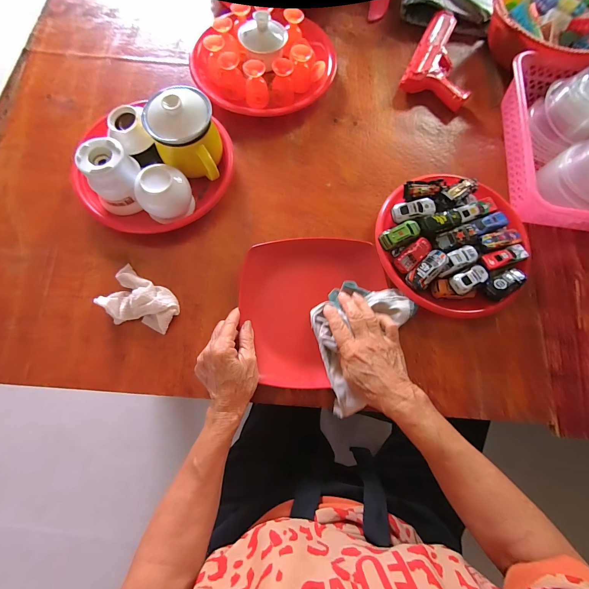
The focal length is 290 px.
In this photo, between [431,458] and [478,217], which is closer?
[431,458]

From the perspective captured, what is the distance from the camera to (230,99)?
1.644ft

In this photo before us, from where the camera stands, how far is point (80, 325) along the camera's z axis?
40.7cm

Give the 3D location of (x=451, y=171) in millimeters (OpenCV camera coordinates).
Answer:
(274, -213, 490)

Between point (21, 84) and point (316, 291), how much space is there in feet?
2.086

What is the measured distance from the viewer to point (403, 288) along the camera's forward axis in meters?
0.405

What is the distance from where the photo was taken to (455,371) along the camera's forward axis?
400mm

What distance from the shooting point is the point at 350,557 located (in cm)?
25.9

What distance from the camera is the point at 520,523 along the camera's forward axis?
260 mm

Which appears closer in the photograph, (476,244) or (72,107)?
(476,244)

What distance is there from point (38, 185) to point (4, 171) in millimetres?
64

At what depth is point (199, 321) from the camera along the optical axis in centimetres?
41.1

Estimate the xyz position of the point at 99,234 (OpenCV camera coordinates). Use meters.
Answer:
(-0.294, -0.091, 0.435)

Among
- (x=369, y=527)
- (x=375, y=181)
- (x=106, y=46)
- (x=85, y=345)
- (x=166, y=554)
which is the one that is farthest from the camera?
(x=106, y=46)

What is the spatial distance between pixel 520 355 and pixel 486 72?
0.545 metres

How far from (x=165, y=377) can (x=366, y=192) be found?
0.414 meters

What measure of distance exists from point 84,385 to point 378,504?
1.343 feet

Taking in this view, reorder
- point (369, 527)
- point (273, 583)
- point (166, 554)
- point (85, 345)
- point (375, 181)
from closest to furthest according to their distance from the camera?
point (273, 583) < point (166, 554) < point (369, 527) < point (85, 345) < point (375, 181)

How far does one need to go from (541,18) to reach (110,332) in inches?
34.02

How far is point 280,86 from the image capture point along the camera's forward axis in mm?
496

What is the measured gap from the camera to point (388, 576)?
0.230 meters

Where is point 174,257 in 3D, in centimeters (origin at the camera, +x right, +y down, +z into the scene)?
(-18.1, -5.6, 43.6)

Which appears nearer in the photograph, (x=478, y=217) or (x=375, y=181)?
(x=478, y=217)
